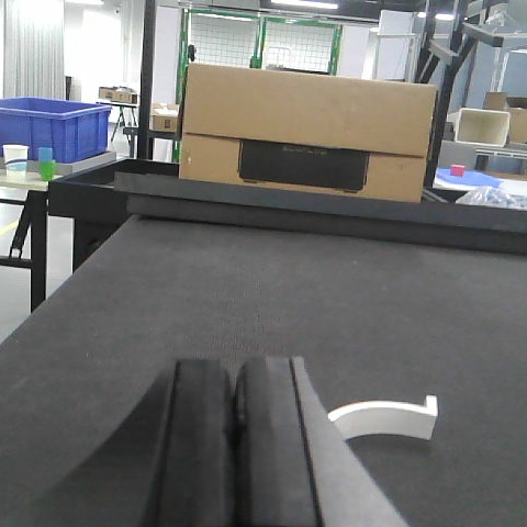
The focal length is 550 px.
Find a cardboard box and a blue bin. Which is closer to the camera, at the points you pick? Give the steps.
Cardboard box: pixel (266, 129), depth: about 101.4 cm
Blue bin: pixel (71, 126), depth: about 162.6 cm
Compare the depths: 101.4 < 162.6
Closer: cardboard box
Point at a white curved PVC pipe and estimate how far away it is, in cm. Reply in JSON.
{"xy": [369, 417], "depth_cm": 42.0}
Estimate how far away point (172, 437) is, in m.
0.09
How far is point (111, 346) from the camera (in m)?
0.53
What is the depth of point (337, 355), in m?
0.55
